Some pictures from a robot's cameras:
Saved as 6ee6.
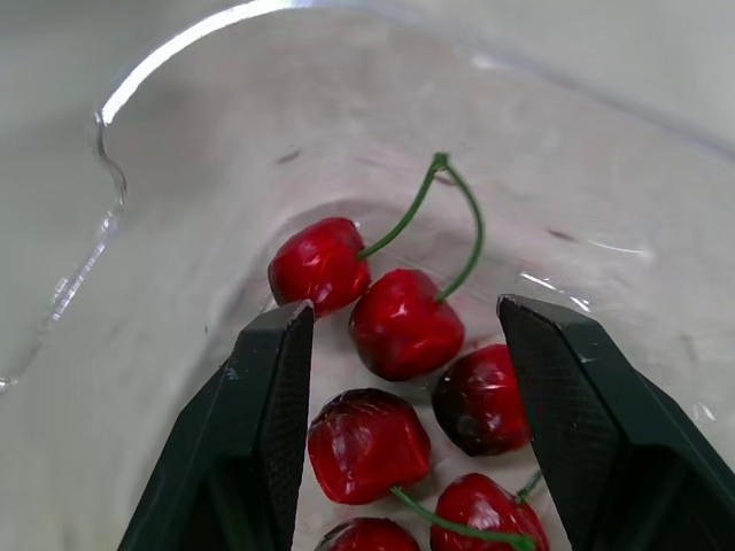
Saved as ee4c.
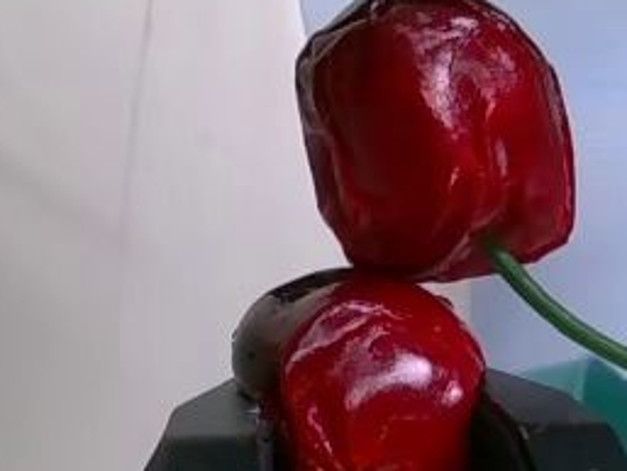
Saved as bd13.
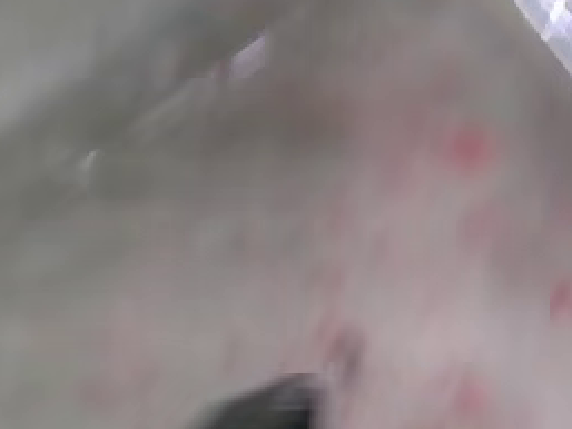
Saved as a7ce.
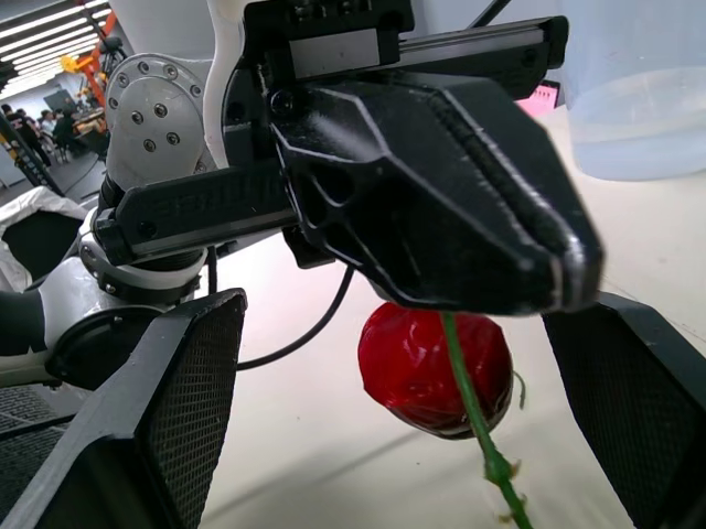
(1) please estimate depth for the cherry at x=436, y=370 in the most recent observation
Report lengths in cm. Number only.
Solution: 8.2
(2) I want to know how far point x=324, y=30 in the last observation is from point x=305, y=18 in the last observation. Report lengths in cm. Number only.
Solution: 0.4
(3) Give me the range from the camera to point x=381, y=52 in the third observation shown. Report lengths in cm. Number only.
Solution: 15.0
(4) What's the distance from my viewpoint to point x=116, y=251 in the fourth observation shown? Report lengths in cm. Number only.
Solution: 11.1
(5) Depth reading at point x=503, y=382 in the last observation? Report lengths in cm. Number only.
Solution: 8.4
